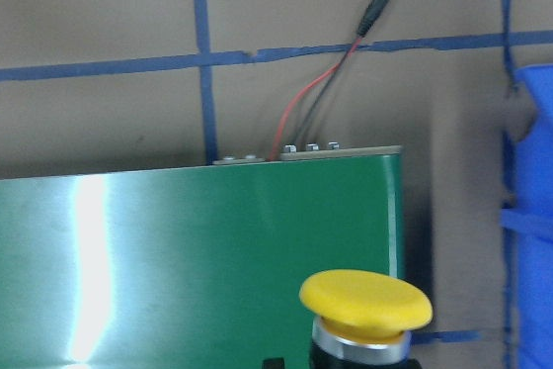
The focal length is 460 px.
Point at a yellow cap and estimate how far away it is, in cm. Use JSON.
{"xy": [364, 306], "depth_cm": 14.1}
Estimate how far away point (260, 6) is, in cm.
35.7
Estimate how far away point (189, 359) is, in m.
0.319
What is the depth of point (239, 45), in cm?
36.0
